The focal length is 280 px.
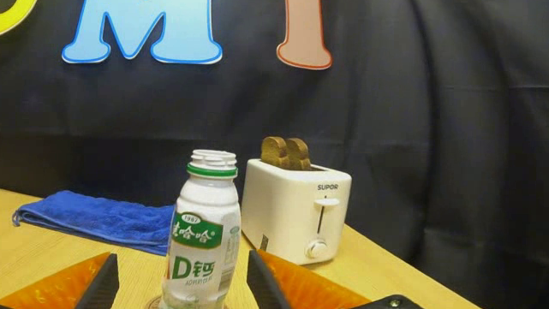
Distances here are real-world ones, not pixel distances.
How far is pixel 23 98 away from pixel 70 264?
44.8 centimetres

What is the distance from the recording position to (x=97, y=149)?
1.581ft

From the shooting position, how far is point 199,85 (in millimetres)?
520

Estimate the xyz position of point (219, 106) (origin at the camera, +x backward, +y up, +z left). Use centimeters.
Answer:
(-54.0, 11.1, 11.0)

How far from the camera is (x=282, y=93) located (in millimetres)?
581

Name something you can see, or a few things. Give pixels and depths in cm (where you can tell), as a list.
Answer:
- white toaster [295, 210]: 37.9 cm
- folded blue towel [98, 218]: 39.5 cm
- white plastic water bottle [200, 244]

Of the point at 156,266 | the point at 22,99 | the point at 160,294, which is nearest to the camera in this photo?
the point at 160,294

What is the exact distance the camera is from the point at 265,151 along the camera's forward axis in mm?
499

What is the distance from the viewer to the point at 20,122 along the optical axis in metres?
0.406

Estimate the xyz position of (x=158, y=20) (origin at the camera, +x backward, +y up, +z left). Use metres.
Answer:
(-0.470, 0.326, 0.223)

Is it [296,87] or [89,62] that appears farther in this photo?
[296,87]

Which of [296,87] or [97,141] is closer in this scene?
[97,141]

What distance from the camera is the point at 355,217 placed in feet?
2.169

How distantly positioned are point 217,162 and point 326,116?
0.465 metres

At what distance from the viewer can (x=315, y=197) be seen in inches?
14.91

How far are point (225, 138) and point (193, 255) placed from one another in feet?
1.282

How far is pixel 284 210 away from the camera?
0.383 meters

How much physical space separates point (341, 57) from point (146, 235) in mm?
605
